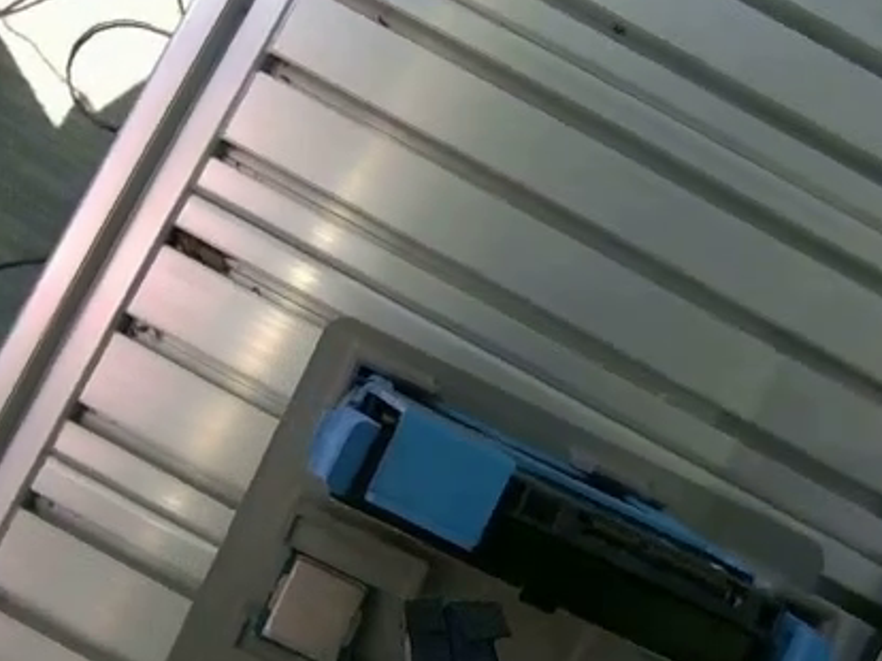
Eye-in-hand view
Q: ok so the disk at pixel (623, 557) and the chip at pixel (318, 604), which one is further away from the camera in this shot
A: the chip
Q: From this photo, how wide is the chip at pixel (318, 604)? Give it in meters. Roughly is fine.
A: about 0.03 m
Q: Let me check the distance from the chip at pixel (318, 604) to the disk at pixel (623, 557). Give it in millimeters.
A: about 166 mm
